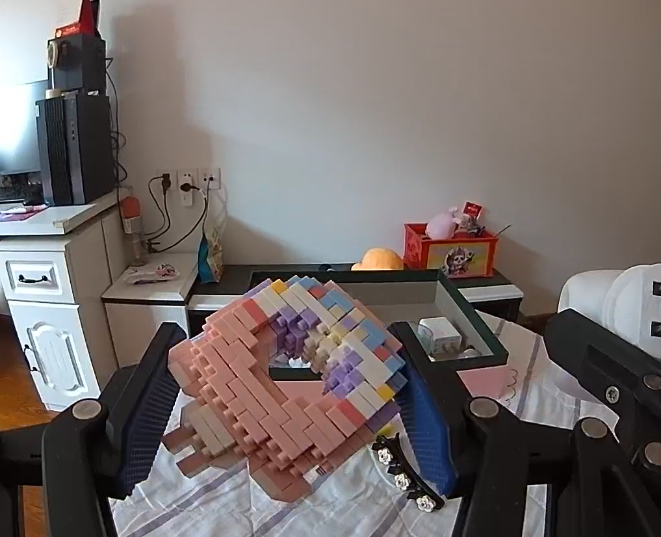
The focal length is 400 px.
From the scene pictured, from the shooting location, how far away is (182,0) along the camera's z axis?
1.214m

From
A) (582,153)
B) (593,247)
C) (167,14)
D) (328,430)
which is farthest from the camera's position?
(593,247)

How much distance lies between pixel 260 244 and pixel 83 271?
0.710m

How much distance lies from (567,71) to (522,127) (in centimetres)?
40.9

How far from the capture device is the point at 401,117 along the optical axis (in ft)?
4.850

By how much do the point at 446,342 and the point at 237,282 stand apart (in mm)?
1069

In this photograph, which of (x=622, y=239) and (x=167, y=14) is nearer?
(x=167, y=14)

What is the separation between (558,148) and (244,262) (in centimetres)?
152.0

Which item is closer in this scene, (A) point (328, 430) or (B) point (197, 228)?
(A) point (328, 430)

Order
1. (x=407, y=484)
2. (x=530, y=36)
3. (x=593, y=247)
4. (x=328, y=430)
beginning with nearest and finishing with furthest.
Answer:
(x=328, y=430) → (x=407, y=484) → (x=530, y=36) → (x=593, y=247)

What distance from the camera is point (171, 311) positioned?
1215 millimetres

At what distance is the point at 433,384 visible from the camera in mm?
89

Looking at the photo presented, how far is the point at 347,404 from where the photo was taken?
0.298ft

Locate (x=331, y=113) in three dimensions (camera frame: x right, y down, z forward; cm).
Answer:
(1.3, -58.5, 144.2)

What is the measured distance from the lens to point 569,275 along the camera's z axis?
183.5 centimetres

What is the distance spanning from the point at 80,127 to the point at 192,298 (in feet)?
2.257

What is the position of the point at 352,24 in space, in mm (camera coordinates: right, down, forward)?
(109, -928, 1334)

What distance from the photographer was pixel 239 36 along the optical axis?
4.260 ft

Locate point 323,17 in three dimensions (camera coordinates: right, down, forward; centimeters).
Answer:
(-0.4, -95.1, 131.2)

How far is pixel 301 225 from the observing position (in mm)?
1574

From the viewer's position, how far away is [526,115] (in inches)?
60.32

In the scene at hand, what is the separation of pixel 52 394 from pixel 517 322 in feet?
5.720

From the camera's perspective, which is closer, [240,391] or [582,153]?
[240,391]
